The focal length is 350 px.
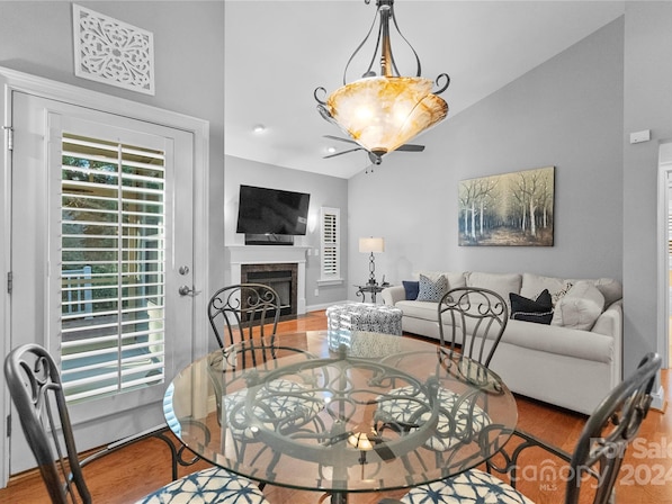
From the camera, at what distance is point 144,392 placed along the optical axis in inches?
89.2

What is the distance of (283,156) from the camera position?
19.3 ft

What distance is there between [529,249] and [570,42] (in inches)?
99.1

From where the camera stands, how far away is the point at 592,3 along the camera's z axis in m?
3.50

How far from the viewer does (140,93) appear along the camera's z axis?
223 centimetres

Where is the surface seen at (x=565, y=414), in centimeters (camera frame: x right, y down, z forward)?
(178, 126, 267)

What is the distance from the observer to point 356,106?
5.52 feet

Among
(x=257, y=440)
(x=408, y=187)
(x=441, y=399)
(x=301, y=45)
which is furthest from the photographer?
(x=408, y=187)

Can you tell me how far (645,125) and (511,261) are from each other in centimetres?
236

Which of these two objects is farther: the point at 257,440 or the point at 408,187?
the point at 408,187

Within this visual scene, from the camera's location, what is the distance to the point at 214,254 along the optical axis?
2.60 meters

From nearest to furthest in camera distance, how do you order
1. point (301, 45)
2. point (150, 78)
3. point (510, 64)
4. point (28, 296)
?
point (28, 296)
point (150, 78)
point (301, 45)
point (510, 64)

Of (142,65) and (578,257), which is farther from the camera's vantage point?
(578,257)

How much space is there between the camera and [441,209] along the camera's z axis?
5.68 m

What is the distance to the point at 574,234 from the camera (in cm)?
422

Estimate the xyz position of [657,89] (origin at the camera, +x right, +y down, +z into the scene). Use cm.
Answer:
(251, -127, 268)

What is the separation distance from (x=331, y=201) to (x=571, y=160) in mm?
4028

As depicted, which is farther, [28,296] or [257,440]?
[28,296]

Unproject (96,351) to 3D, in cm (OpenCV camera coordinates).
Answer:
(-138, 57, 207)

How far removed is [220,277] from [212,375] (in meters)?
1.06

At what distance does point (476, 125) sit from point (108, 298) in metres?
5.10

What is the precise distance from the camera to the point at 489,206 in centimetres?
498

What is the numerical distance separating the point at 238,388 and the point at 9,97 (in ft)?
6.07
